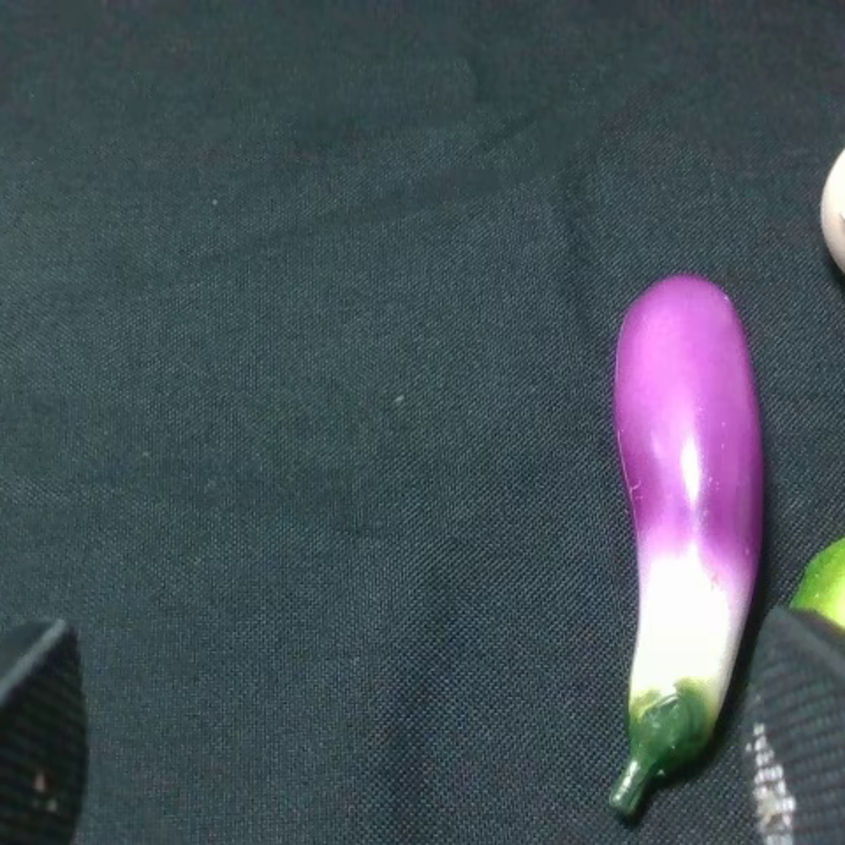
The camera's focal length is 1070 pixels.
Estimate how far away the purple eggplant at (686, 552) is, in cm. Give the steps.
Real size ≈ 17.8 cm
Edge pixels: (685, 763), (689, 277)
Size in the image = √((689 − 685)² + (763 − 277)²) = 486 px
Depth = focal length × real size / size in the image = 1070 × 17.8 / 486 = 39.2 cm
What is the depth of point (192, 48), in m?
0.533
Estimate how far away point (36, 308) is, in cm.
45.0
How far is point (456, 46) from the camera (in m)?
0.528
